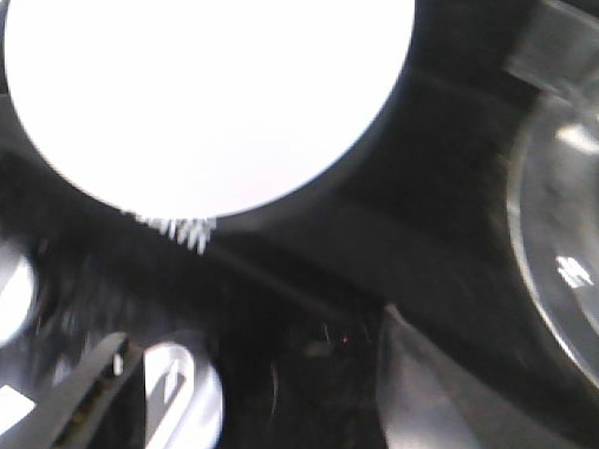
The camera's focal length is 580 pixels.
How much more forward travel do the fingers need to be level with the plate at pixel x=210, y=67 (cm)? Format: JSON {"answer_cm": 17}
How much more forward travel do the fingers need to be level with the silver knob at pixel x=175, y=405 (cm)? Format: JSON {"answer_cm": 7}
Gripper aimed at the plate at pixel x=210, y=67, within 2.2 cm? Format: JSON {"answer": false}
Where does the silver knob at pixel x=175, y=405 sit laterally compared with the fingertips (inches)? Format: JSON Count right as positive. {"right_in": -1}
